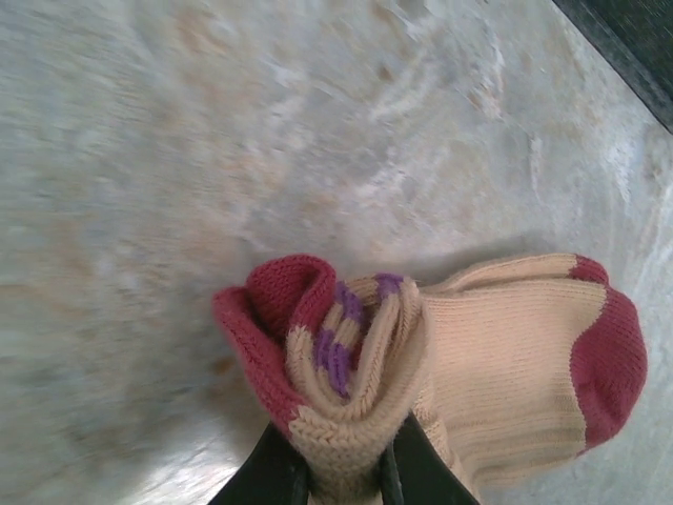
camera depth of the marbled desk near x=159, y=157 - 4 inches
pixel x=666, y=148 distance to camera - 9 inches
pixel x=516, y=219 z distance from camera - 6 inches
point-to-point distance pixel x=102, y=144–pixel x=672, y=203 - 11 inches
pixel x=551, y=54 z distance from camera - 7 inches
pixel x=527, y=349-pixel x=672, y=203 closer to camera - Pixel x=527, y=349
